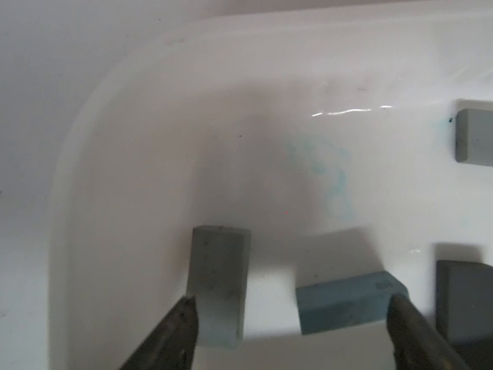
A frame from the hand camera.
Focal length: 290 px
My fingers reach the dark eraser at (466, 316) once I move 7.7 cm to the right, 3.1 cm down and 1.8 cm forward.
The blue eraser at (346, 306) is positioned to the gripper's right.
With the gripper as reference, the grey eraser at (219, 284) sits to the left.
